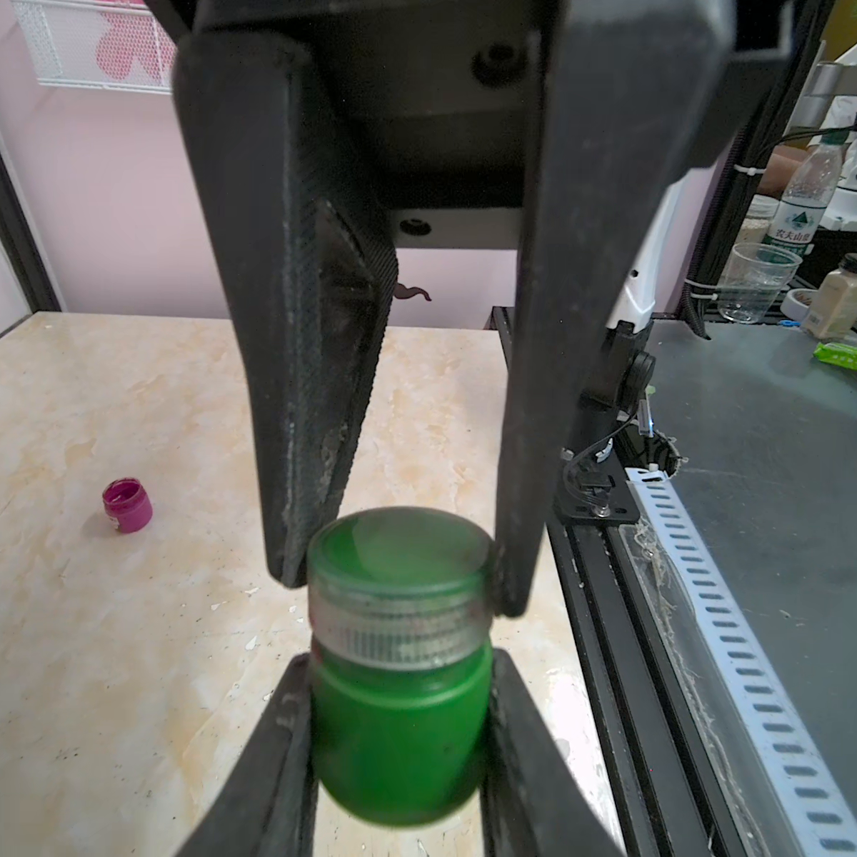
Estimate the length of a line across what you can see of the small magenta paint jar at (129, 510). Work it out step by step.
Real size ≈ 4.6 cm
Endpoints: (113, 480), (140, 528)
Size in pixels = √((140 − 113)² + (528 − 480)²) = 55 px
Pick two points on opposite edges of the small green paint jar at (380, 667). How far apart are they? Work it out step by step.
Real size ≈ 3.0 cm
Endpoints: (310, 670), (492, 663)
Size in pixels = √((492 − 310)² + (670 − 663)²) = 182 px
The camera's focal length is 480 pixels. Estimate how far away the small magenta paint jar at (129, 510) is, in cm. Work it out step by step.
Distance from the camera = focal length × real size / size in pixels = 480 × 4.6 / 55 = 40.1 cm
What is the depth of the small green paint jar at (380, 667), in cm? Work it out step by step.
Distance from the camera = focal length × real size / size in pixels = 480 × 3.0 / 182 = 7.9 cm
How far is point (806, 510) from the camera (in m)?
0.453
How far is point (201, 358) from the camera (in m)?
0.649
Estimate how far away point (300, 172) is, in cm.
7.0
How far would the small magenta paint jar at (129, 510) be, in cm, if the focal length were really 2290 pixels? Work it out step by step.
Distance from the camera = focal length × real size / size in pixels = 2290 × 4.6 / 55 = 191.5 cm
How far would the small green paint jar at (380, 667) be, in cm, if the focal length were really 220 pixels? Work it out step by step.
Distance from the camera = focal length × real size / size in pixels = 220 × 3.0 / 182 = 3.6 cm
